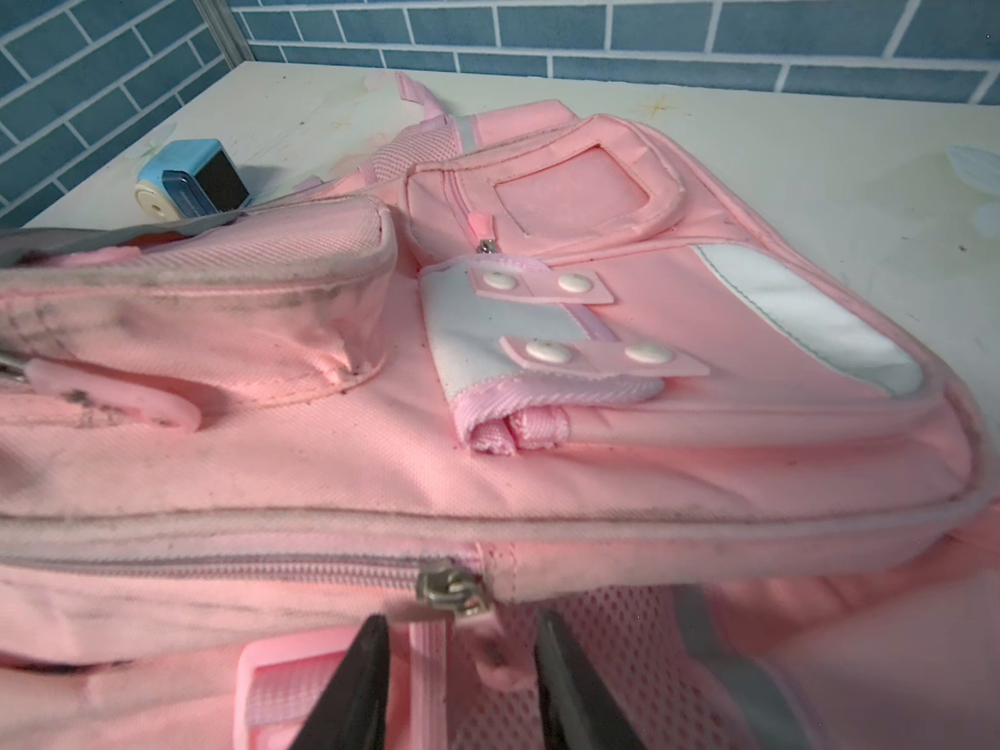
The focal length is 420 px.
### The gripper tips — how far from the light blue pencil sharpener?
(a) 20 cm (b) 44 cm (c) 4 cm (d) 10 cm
b

